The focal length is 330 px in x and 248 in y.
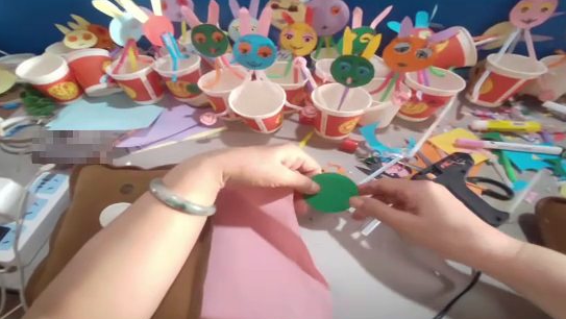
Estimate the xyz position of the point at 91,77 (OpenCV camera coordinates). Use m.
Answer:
(-0.315, -0.180, 0.508)

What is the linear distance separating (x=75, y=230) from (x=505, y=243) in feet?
1.231

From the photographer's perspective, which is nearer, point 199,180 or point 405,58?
point 199,180

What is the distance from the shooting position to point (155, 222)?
27.5 centimetres

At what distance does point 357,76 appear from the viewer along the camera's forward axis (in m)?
0.398

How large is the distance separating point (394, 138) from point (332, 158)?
109 mm

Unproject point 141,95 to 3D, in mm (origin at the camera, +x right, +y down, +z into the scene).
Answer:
(-226, -136, 504)

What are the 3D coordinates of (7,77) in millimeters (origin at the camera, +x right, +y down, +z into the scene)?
(-503, -198, 551)

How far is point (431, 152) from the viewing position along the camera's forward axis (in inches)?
18.21

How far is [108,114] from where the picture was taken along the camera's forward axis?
0.494m

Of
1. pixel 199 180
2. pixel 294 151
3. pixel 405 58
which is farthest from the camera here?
pixel 405 58

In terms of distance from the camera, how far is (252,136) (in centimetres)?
48.9

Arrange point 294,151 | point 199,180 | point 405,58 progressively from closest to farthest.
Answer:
1. point 199,180
2. point 294,151
3. point 405,58

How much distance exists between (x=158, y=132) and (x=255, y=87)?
0.171 m

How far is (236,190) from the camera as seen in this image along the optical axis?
15.14 inches

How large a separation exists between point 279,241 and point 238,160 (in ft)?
0.449

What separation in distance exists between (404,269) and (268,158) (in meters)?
0.204

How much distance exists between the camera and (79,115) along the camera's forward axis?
485mm

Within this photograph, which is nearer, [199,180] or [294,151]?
[199,180]

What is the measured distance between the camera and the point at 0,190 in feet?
1.052

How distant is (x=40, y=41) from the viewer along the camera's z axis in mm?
629

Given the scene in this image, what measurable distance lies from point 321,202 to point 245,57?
0.784ft
